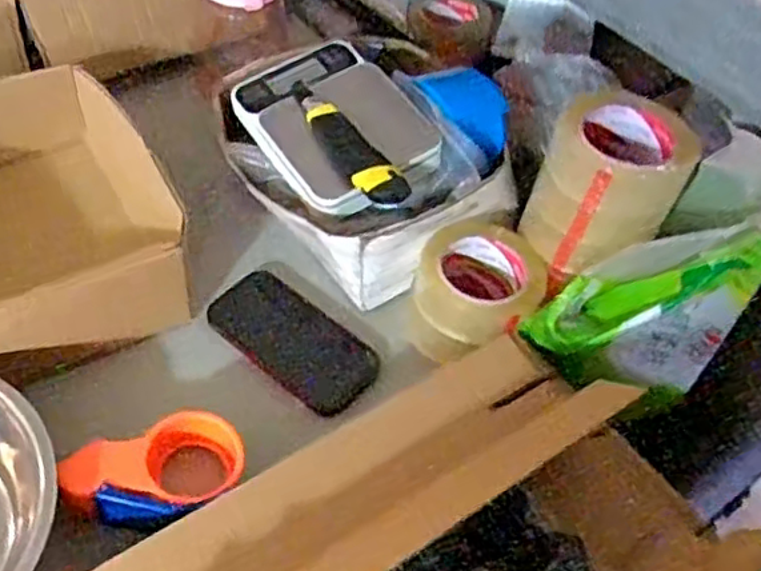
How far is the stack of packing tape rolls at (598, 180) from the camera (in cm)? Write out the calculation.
Endpoints: (661, 104), (547, 297)
Physical size ≈ 19.7 cm
Size in pixels = √((661 − 547)² + (297 − 104)²) = 224 px
Focal length ≈ 780 px
Distance = focal length × physical size ÷ size in pixels = 780 × 19.7 ÷ 224 = 68.6 cm
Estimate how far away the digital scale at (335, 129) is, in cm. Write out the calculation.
Endpoints: (224, 136), (442, 136)
Physical size ≈ 22.3 cm
Size in pixels = 442 − 224 = 218 px
Distance = focal length × physical size ÷ size in pixels = 780 × 22.3 ÷ 218 = 79.8 cm
